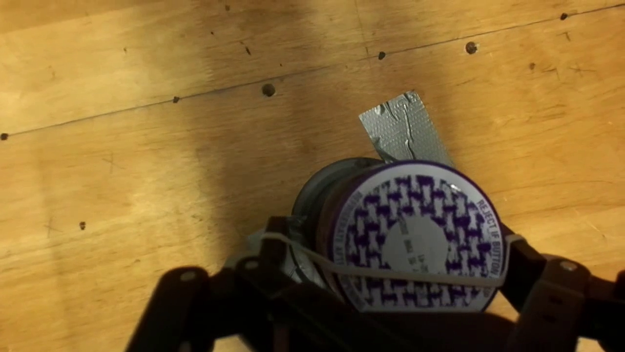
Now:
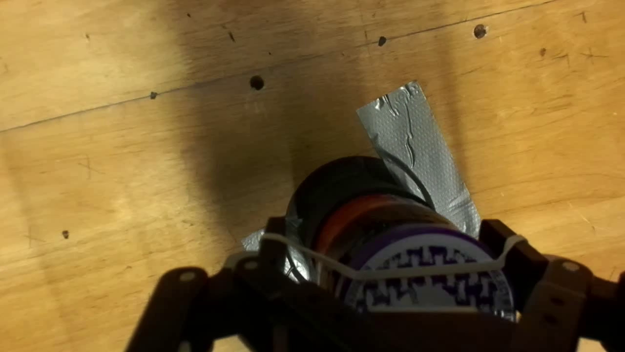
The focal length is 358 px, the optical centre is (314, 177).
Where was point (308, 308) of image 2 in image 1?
on the gripper
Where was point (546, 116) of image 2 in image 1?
[541, 124]
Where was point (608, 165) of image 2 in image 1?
[610, 172]
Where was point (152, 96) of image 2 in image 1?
[175, 100]
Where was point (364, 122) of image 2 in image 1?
[366, 127]
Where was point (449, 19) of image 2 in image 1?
[442, 37]
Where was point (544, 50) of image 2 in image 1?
[533, 64]
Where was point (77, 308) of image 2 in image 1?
[83, 301]
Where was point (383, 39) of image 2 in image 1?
[382, 53]
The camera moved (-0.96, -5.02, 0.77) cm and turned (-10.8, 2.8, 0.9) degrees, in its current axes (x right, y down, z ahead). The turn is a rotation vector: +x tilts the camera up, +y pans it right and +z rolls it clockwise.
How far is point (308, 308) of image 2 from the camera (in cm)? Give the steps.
In image 1: it moves with the camera, so can't triangulate
Depth ~ 8.7 cm
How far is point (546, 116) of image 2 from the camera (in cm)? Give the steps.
In image 1: (541, 124)
Lens distortion: small
With the camera's turn undone = (541, 124) rotated by (10.8, -2.8, -0.9) degrees = (526, 51)
Disparity in y = 51 - 116 = -65 px
Pixels from centre = 51 - 177 = -126 px
Depth = (focal length * move down - pixels from centre * move ahead) / disparity = (358 * (-5.02) - (-126) * 0.77) / (-65) = (-1797.16 - (-97.02)) / (-65) = -1700.14 / (-65) = 26.2 cm
